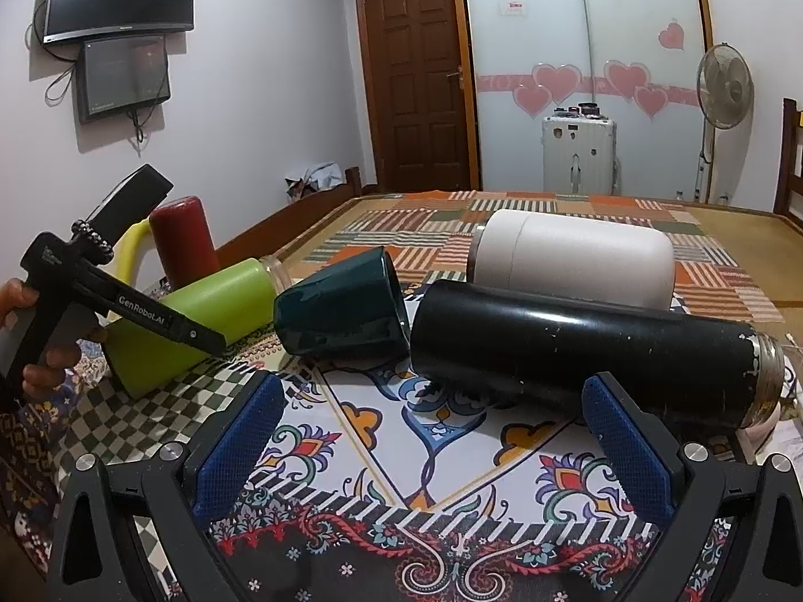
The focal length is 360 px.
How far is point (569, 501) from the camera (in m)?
0.133
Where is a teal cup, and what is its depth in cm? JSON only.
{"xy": [347, 309], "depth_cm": 21.7}
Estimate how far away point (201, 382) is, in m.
0.231
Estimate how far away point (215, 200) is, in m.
1.380
